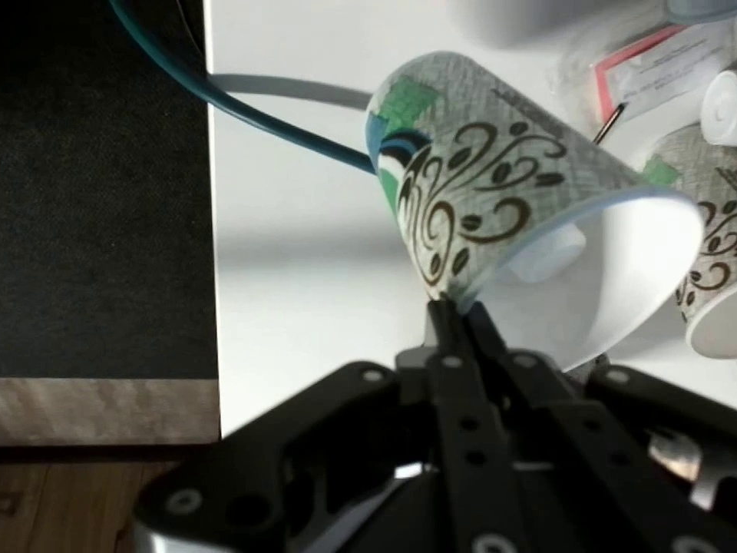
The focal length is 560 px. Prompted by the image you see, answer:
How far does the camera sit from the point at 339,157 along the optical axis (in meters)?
0.29

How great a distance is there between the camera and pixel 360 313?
444 millimetres

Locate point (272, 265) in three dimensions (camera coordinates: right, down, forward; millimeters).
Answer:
(-67, -8, 386)

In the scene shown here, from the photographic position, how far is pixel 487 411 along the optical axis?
10.1 cm

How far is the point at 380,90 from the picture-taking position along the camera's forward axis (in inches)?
8.74

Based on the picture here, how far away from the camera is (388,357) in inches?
19.72

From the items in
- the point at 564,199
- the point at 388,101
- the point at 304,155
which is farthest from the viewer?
the point at 304,155

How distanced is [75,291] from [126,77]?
77.3cm

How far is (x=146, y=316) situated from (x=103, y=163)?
2.039 feet

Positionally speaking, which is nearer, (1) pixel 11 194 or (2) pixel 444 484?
(2) pixel 444 484

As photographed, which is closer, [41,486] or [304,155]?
[304,155]

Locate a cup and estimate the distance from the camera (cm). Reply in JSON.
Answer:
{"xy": [470, 177], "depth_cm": 17.0}

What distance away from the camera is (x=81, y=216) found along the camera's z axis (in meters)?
1.46

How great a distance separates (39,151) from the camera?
1.29 meters

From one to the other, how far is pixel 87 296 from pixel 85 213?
0.35 meters

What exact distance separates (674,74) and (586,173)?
0.19 metres

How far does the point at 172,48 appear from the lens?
3.768ft

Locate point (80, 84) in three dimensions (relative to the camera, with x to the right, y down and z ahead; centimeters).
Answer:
(-61.1, -40.7, 118.2)
